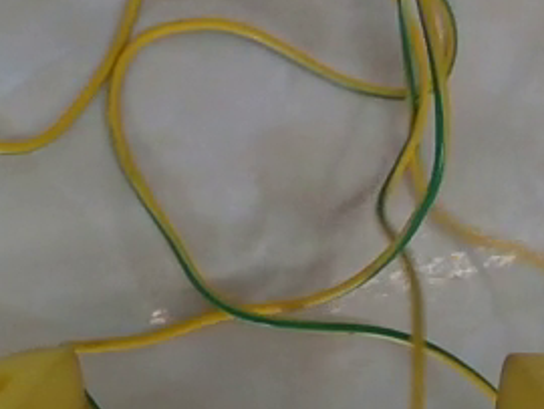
| point-to-point distance the surface at x=268, y=174–the surface at x=484, y=65 | 4.6cm. |
| the surface at x=61, y=89 depth (from camera) | 12.6cm. |
| the surface at x=19, y=140 z distance from camera | 12.4cm. |
| d(the surface at x=532, y=146, the surface at x=252, y=355) | 6.4cm. |
| closest between the surface at x=532, y=146 and the surface at x=49, y=222 | The surface at x=49, y=222. |
| depth at the surface at x=484, y=65 | 14.5cm. |
| range the surface at x=49, y=222 to the surface at x=19, y=140 | 1.4cm. |
| the surface at x=252, y=355 depth | 13.4cm. |
